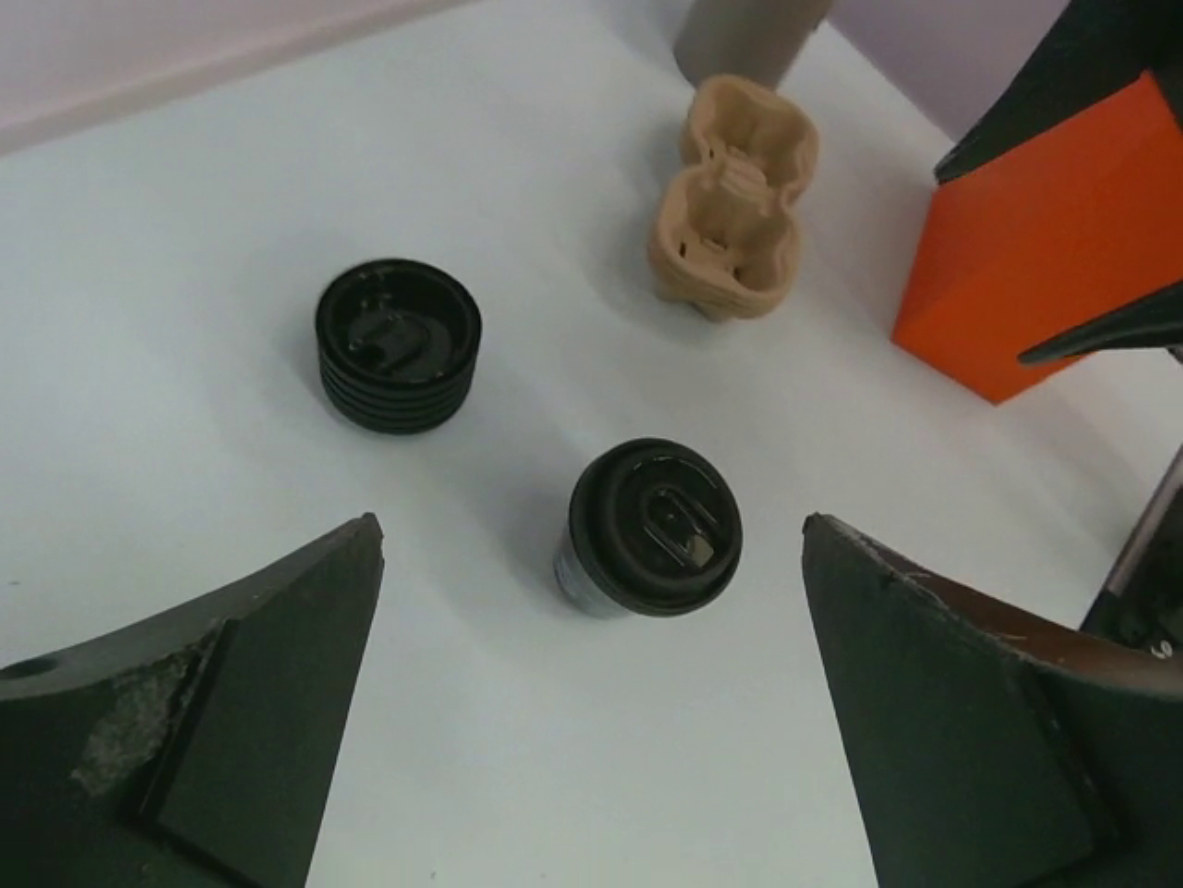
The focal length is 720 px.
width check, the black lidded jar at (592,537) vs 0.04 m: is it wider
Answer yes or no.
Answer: yes
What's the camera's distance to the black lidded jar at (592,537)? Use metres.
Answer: The camera is 0.337 m from the black lidded jar at (592,537).
